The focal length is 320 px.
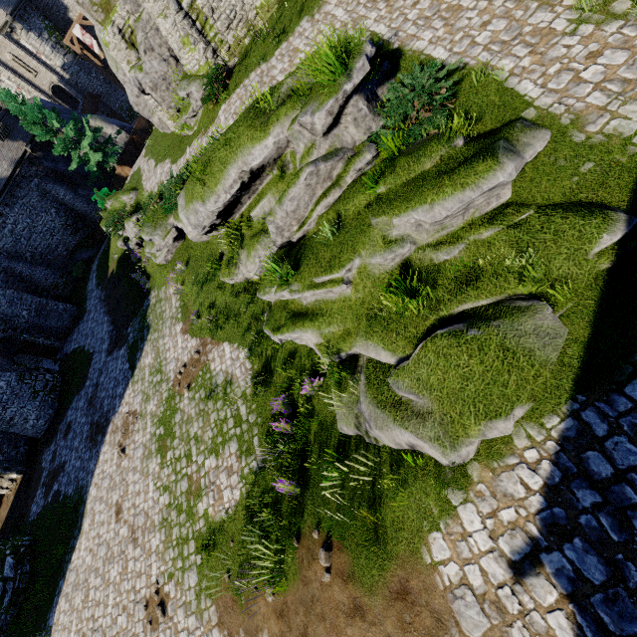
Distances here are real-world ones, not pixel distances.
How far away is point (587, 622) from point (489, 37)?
10375 mm

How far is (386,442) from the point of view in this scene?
6.04 meters

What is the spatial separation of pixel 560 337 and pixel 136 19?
22.9 m

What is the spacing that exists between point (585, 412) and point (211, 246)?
1503 centimetres

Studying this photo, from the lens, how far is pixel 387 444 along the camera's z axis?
607cm

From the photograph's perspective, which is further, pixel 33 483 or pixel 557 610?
pixel 33 483

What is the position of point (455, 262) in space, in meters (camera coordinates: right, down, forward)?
(2.52, -1.04, 5.87)

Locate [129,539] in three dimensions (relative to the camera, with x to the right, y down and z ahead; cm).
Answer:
(-730, 857, 1232)

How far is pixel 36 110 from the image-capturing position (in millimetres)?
25031

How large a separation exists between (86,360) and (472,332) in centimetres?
2667

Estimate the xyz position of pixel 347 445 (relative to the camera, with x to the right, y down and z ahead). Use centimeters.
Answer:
(68, 294, 739)

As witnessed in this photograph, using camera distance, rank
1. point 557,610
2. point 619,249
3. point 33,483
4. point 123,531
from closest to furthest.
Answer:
point 557,610
point 619,249
point 123,531
point 33,483

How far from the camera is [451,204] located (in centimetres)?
554

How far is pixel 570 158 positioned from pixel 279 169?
732 centimetres

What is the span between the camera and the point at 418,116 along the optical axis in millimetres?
7566

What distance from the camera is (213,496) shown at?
34.3ft

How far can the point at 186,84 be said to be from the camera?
15.9m

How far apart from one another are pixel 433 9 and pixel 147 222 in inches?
587

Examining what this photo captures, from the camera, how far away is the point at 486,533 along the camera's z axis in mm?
4461

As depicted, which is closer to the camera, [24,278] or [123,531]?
[123,531]

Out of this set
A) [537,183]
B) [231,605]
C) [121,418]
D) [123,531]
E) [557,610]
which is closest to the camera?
[557,610]

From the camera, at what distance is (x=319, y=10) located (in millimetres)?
11742

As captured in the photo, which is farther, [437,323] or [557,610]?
[437,323]
